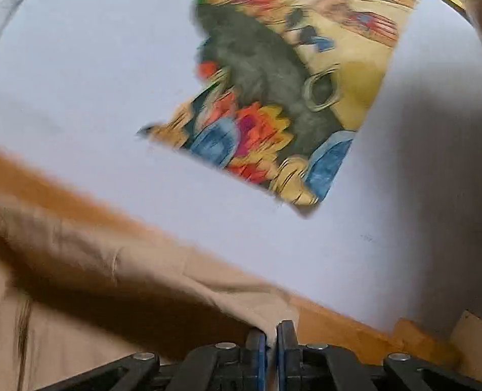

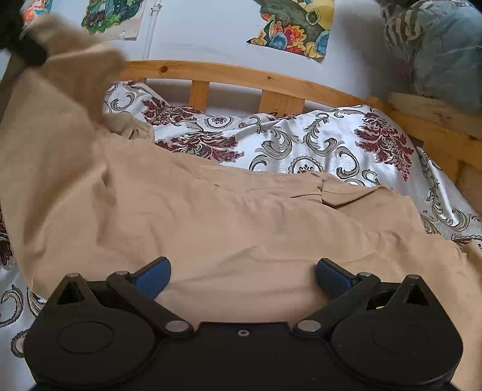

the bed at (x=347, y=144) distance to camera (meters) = 0.379
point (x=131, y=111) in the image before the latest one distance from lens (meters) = 0.463
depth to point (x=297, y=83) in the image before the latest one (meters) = 0.455
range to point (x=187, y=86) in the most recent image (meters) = 0.557
